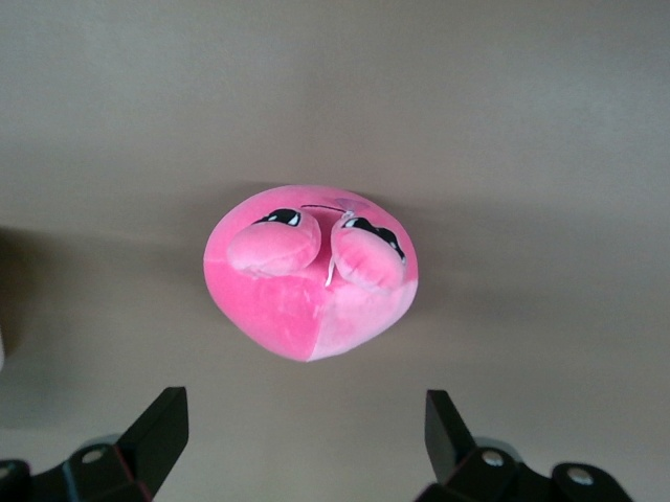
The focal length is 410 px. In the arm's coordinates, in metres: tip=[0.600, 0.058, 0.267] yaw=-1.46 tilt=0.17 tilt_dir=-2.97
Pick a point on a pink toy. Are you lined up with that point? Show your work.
Pink toy: at (289, 292)
Spot straight below the gripper: (318, 288)
Error right in the image: about -0.021 m
Error up in the image: about -0.005 m
Image right, in the arm's axes = (cos(yaw), sin(yaw)) = (cos(-1.46), sin(-1.46)) = (0.111, -0.994)
Image up, in the arm's axes = (-sin(yaw), cos(yaw)) = (0.994, 0.111)
Move = error right * image right + error up * image up = -0.021 * (0.111, -0.994) + (-0.005) * (0.994, 0.111) = (-0.007, 0.020) m
Goal = tip + move = (0.600, 0.058) + (-0.007, 0.020) = (0.593, 0.078) m
Length of the move = sqrt((-0.007)^2 + 0.020^2) = 0.021 m
Lined up (within 0.02 m)? 0.021 >= 0.02, so no
